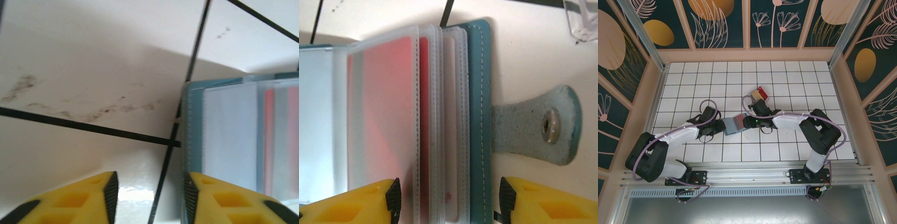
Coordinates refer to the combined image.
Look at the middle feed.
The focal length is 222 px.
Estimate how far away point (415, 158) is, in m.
0.094
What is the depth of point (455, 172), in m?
0.102
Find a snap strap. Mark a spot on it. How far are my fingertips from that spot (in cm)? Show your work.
Where the fingertips would meet: pixel (449, 189), depth ≈ 9.3 cm
Snap strap: pixel (537, 124), depth ≈ 9.8 cm
Forward = object depth − fingertip depth = 9.8 − 9.3 = 0.5 cm
Right of the fingertips ≈ 3.9 cm
Down from the fingertips ≈ -2.7 cm
Straight-line distance = √(forward² + right² + down²) = √(0.5² + 3.9² + (-2.7)²) = 4.8 cm
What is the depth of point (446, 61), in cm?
10.2
